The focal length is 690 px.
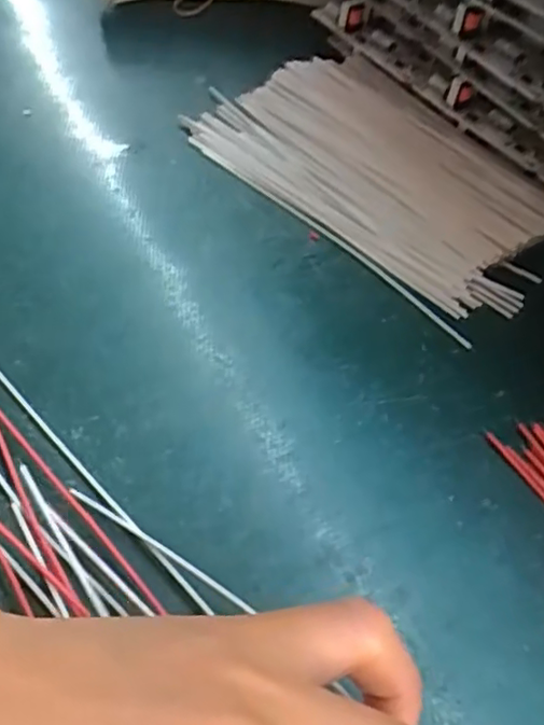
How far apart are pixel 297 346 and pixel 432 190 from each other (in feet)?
0.30

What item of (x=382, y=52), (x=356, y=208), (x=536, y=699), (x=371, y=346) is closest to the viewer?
(x=536, y=699)

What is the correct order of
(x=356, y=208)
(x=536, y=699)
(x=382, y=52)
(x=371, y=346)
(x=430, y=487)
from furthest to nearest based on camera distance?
(x=382, y=52) → (x=356, y=208) → (x=371, y=346) → (x=430, y=487) → (x=536, y=699)

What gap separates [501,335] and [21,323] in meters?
0.16

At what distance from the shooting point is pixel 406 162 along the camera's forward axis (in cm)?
28.2

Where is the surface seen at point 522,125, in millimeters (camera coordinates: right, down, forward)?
(99, -94, 275)

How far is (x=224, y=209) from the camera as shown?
0.878ft

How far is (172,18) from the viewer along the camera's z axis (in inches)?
13.59

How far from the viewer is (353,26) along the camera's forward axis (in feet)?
1.02

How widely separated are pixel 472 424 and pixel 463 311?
0.153 ft

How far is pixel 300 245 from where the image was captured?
0.849 feet

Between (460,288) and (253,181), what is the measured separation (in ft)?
0.31

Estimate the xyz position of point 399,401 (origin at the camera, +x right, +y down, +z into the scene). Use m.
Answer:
(0.041, 0.012, 0.220)

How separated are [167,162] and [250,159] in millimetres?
35

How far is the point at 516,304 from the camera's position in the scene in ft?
0.79

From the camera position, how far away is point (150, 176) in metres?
0.28

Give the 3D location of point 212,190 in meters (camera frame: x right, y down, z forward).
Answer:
(-0.024, -0.068, 0.275)

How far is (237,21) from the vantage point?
347 millimetres

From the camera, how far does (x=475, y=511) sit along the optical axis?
19.8 centimetres

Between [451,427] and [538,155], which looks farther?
[538,155]

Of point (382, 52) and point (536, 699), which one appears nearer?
point (536, 699)

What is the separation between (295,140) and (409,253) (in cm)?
7.7

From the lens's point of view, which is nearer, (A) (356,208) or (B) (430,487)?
(B) (430,487)
